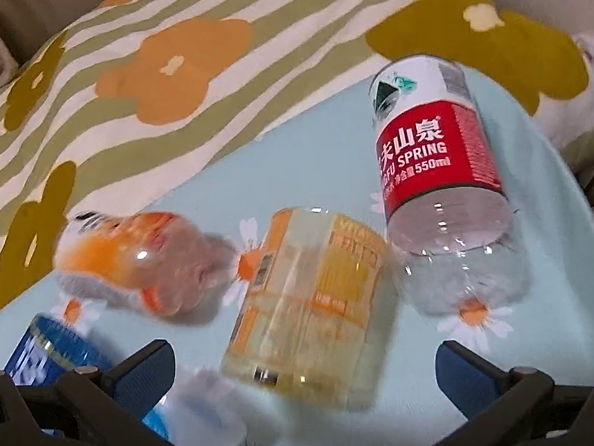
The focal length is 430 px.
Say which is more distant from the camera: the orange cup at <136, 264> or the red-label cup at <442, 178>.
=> the orange cup
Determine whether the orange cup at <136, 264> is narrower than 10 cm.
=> yes
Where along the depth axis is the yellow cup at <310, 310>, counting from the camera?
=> 16.9 cm
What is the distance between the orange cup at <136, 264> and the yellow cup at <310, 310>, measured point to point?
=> 9.9 cm
